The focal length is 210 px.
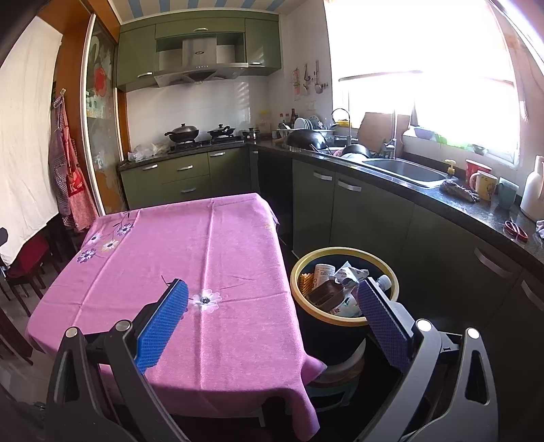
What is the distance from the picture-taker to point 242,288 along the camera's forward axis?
33.5 cm

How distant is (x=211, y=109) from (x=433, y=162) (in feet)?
7.21

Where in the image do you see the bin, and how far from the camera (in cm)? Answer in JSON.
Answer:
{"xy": [343, 253], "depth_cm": 49.2}

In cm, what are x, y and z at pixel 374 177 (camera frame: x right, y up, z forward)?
(35.9, 16.2, 64.5)

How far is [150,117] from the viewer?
6.009ft

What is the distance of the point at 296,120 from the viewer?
169.6 cm

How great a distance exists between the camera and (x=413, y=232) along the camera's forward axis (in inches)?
21.15

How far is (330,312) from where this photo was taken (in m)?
0.37

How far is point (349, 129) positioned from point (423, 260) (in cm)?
102.0

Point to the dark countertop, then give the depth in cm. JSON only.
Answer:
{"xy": [442, 201], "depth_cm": 42.4}

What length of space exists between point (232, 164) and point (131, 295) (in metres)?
1.77

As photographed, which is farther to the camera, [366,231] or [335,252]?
[366,231]

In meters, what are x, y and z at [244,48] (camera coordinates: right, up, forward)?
(-0.268, 1.826, 1.597)

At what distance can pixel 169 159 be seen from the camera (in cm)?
168.8

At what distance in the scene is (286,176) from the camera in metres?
1.30

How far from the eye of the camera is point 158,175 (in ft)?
5.58

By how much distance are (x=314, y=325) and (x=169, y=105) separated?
244.8 cm

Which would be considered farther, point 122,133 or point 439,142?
point 122,133

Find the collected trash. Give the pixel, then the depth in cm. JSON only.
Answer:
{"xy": [335, 289], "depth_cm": 39.2}

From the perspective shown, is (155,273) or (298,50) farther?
(298,50)
